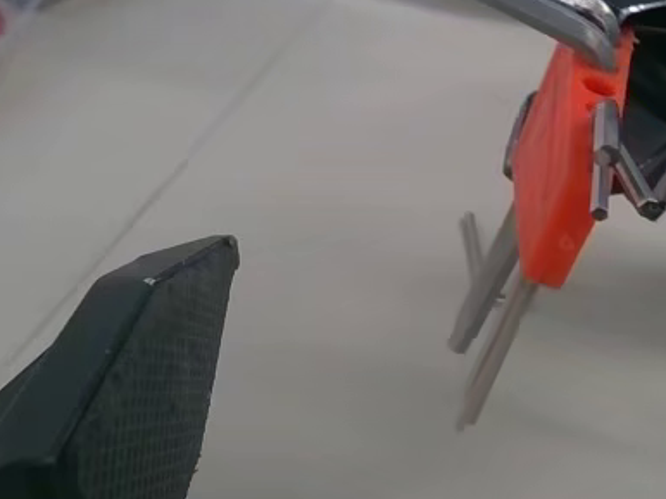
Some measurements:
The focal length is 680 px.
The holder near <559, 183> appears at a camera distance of 100 millimetres.
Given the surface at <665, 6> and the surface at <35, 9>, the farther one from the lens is the surface at <35, 9>.
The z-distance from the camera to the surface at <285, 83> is 509 millimetres.
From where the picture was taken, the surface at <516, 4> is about 108 millimetres away.
